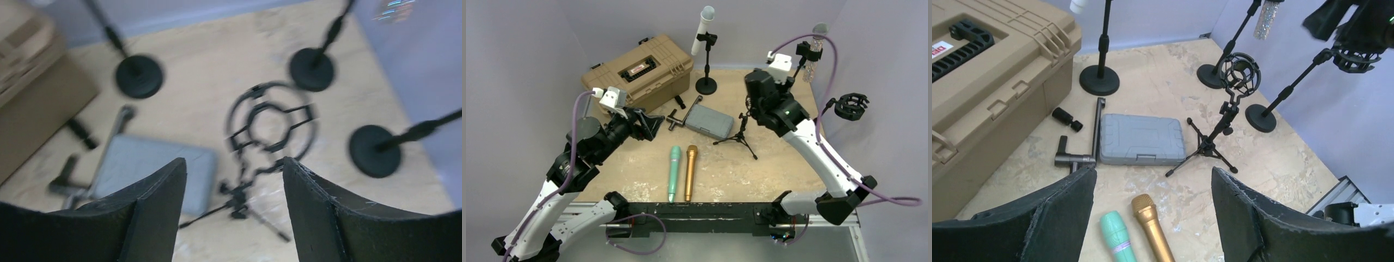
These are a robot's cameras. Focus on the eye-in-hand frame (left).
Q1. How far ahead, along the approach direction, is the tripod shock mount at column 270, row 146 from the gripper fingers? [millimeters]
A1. 83 millimeters

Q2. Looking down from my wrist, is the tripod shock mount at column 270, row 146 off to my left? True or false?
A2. false

